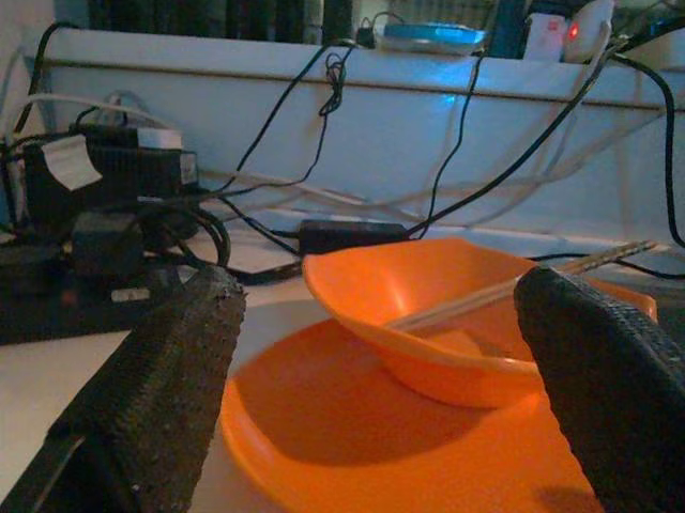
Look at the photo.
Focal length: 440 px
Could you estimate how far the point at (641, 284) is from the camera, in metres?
0.502 metres
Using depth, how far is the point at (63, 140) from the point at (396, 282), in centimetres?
34.7 centimetres
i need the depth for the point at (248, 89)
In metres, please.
0.519 metres
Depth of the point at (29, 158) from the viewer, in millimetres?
424 millimetres
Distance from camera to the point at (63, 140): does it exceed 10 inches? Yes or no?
yes
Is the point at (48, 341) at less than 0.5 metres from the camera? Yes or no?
yes
